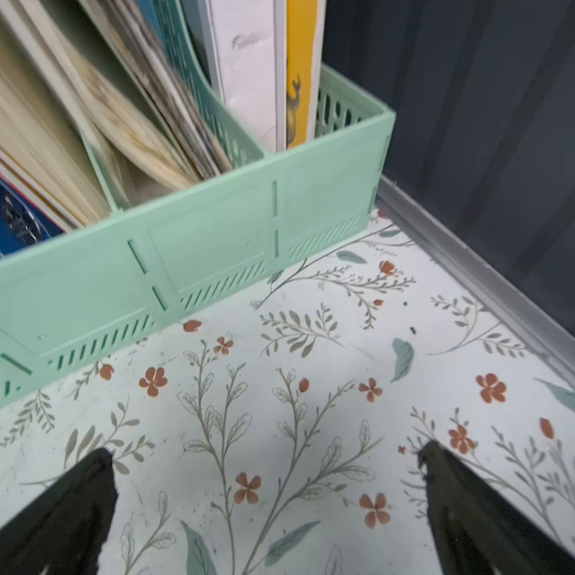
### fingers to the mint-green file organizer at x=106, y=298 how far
5 inches.

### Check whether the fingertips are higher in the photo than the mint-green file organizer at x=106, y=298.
No.

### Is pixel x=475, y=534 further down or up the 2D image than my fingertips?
Down.

